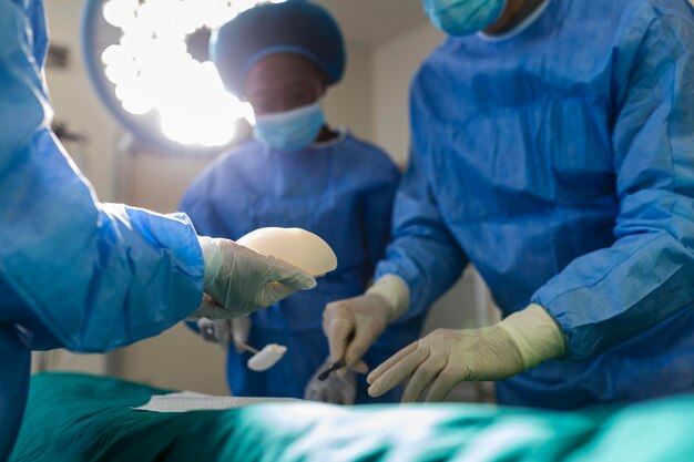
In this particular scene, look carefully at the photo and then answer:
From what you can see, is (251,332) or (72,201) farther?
(251,332)

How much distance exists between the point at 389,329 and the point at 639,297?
0.62 metres

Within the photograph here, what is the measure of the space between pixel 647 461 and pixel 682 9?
3.10ft

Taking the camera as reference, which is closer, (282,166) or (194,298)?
(194,298)

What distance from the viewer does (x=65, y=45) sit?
2773mm

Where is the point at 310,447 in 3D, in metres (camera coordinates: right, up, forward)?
(-0.03, -0.18, 0.53)

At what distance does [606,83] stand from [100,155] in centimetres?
230

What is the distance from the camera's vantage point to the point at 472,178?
128 cm

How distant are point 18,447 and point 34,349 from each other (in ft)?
0.98

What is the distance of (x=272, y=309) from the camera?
55.8 inches

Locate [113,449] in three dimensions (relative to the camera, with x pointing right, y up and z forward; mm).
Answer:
(-255, -239, 701)

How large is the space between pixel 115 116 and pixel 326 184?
23.2 inches

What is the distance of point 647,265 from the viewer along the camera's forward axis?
91 centimetres

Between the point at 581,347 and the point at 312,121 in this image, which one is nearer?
the point at 581,347

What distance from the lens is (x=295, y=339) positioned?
4.73ft

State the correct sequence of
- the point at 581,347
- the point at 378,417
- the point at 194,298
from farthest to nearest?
the point at 581,347
the point at 194,298
the point at 378,417

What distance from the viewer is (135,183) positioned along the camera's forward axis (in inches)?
108

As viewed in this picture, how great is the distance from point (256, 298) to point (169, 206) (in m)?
1.79

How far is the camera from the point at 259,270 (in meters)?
0.81

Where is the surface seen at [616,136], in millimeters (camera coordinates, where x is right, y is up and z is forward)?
(446, 156, 1061)

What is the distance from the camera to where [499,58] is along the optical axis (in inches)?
48.3

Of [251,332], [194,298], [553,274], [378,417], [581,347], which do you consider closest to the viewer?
[378,417]

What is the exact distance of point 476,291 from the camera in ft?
8.78
